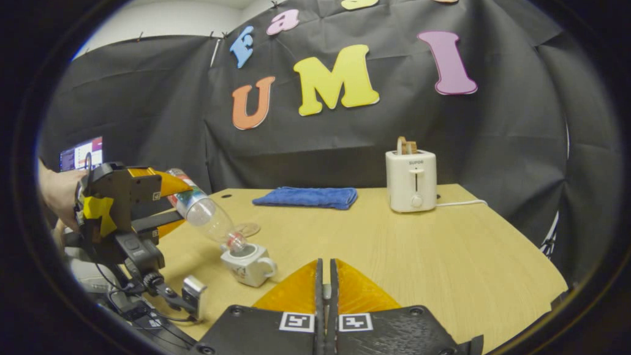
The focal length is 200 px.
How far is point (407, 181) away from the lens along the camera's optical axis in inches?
16.94

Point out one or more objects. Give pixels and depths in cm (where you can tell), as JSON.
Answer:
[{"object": "bottle", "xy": [205, 213], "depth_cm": 23.7}, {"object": "folded blue towel", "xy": [306, 196], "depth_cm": 64.3}, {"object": "table", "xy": [328, 231], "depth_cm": 42.6}, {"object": "lit monitor", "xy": [81, 154]}]

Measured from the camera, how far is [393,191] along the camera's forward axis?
0.46 m

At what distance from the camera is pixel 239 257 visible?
232mm

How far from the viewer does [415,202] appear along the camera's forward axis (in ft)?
1.40

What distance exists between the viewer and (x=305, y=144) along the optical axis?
809 mm

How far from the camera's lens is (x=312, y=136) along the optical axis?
0.79 metres

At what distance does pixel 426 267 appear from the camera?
0.766 feet

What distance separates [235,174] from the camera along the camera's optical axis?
41.57 inches

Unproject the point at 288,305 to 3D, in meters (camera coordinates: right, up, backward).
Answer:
(-0.016, -0.074, -0.079)

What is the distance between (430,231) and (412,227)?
4.5 centimetres

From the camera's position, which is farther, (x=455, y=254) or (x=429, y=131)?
(x=429, y=131)

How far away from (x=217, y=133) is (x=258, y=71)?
1.614ft

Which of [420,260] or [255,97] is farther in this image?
[255,97]

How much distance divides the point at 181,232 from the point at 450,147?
911 millimetres

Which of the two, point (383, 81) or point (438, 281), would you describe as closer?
point (438, 281)

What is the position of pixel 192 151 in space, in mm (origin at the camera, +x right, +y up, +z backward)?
(-832, 193, -1109)

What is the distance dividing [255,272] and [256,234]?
0.716ft
